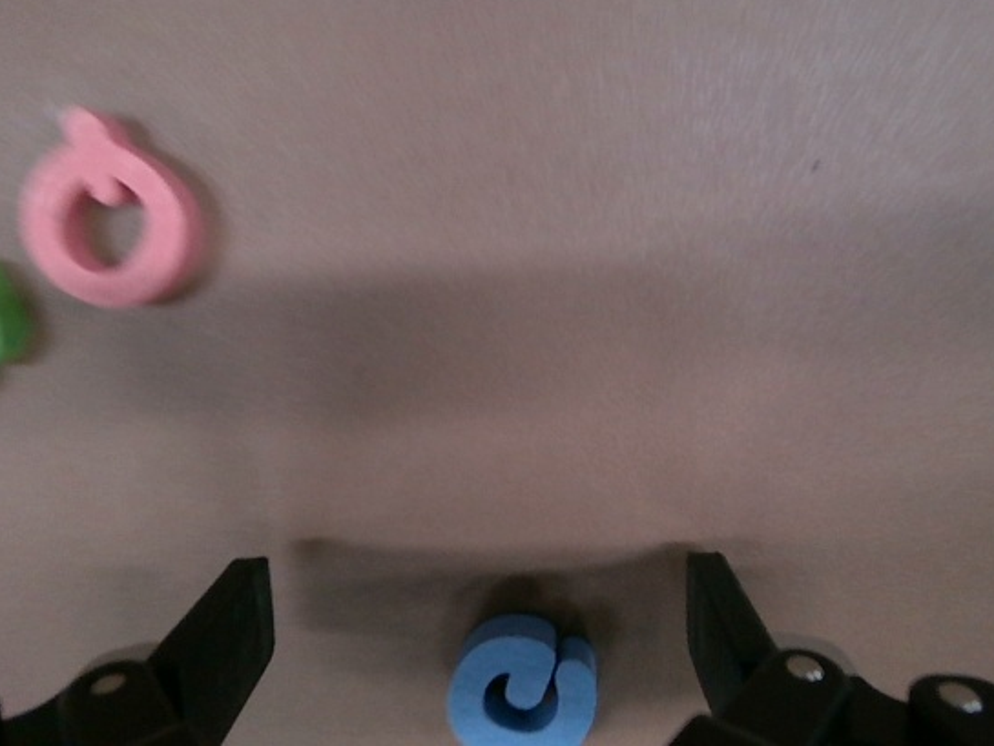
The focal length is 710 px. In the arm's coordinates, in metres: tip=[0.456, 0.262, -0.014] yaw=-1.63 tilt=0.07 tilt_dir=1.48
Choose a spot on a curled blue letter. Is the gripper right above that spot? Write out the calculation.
Curled blue letter: pixel (522, 688)
Where the gripper would land: (479, 568)
Error right in the picture ≈ 0.012 m
Error up in the picture ≈ -0.015 m
Picture right, in the arm's axes = (cos(yaw), sin(yaw)) = (cos(-1.63), sin(-1.63)) = (-0.059, -0.998)
Picture up, in the arm's axes = (-sin(yaw), cos(yaw)) = (0.998, -0.059)
Move = error right × picture right + error up × picture up = 0.012 × (-0.059, -0.998) + (-0.015) × (0.998, -0.059) = (-0.016, -0.011) m
New position = tip + move = (0.456, 0.262) + (-0.016, -0.011) = (0.440, 0.251) m
Distance to move = √((-0.016)² + (-0.011)²) = 0.019 m
Lined up (within 0.02 m)? 0.019 < 0.02, so yes
